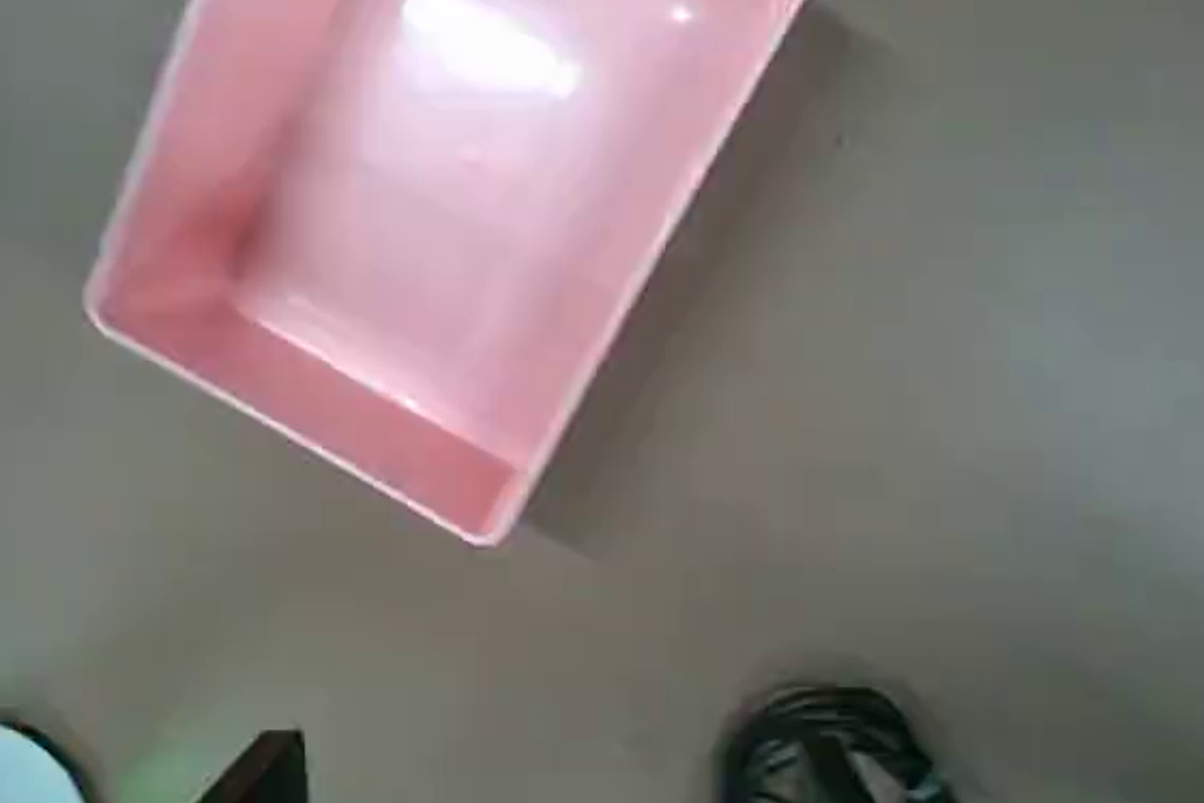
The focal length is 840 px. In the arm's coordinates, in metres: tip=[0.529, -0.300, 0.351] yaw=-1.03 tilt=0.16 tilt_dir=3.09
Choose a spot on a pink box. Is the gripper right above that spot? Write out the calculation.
Pink box: at (447, 205)
Where the gripper would land: (648, 411)
Gap right in the picture ~ -0.115 m
Gap up in the picture ~ 0.117 m
Picture right, in the arm's axes = (cos(yaw), sin(yaw)) = (cos(-1.03), sin(-1.03)) = (0.515, -0.857)
Picture up, in the arm's axes = (-sin(yaw), cos(yaw)) = (0.857, 0.515)
Move = gap right * picture right + gap up * picture up = -0.115 * (0.515, -0.857) + 0.117 * (0.857, 0.515) = (0.041, 0.159) m
Target = tip + move = (0.529, -0.300) + (0.041, 0.159) = (0.570, -0.141) m
Distance to move = sqrt(0.041**2 + 0.159**2) = 0.164 m
Lined up (within 0.02 m)? 0.164 >= 0.02, so no
